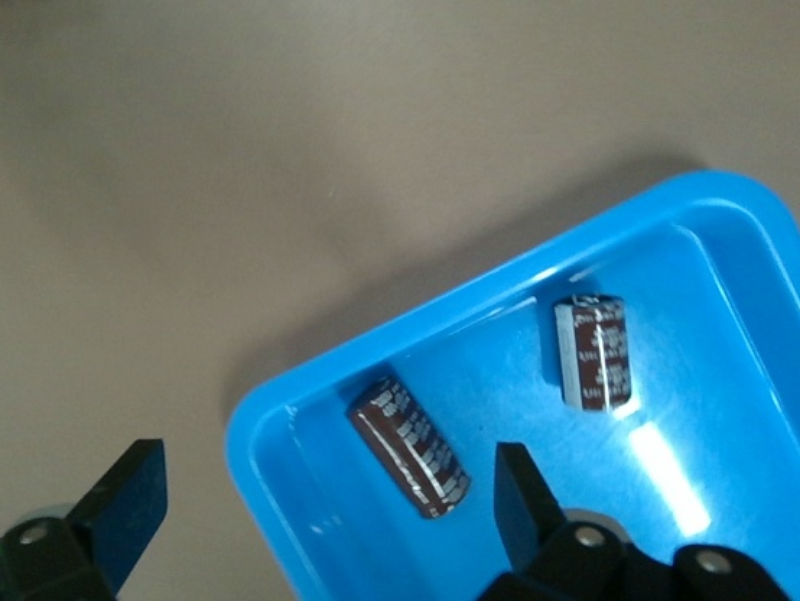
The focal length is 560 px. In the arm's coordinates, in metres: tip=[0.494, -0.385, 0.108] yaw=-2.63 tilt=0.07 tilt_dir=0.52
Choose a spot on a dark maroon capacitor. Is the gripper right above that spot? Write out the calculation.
Dark maroon capacitor: at (392, 421)
Going straight down, the gripper lands at: (358, 378)
Error right in the picture ~ 0.016 m
Error up in the picture ~ -0.015 m
Picture right, in the arm's axes = (cos(yaw), sin(yaw)) = (cos(-2.63), sin(-2.63)) = (-0.872, -0.490)
Picture up, in the arm's axes = (-sin(yaw), cos(yaw)) = (0.490, -0.872)
Move = error right * picture right + error up * picture up = 0.016 * (-0.872, -0.490) + (-0.015) * (0.490, -0.872) = (-0.021, 0.005) m
Goal = tip + move = (0.494, -0.385) + (-0.021, 0.005) = (0.473, -0.380) m
Length of the move = sqrt((-0.021)**2 + 0.005**2) = 0.022 m
Lined up (within 0.02 m)? 0.022 >= 0.02, so no
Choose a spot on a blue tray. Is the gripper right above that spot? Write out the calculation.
Blue tray: at (712, 460)
Going straight down, the gripper lands at: (358, 378)
Error right in the picture ~ 0.166 m
Error up in the picture ~ -0.045 m
Picture right, in the arm's axes = (cos(yaw), sin(yaw)) = (cos(-2.63), sin(-2.63)) = (-0.872, -0.490)
Picture up, in the arm's axes = (-sin(yaw), cos(yaw)) = (0.490, -0.872)
Move = error right * picture right + error up * picture up = 0.166 * (-0.872, -0.490) + (-0.045) * (0.490, -0.872) = (-0.167, -0.042) m
Goal = tip + move = (0.494, -0.385) + (-0.167, -0.042) = (0.327, -0.427) m
Length of the move = sqrt((-0.167)**2 + (-0.042)**2) = 0.172 m
Lined up (within 0.02 m)? 0.172 >= 0.02, so no
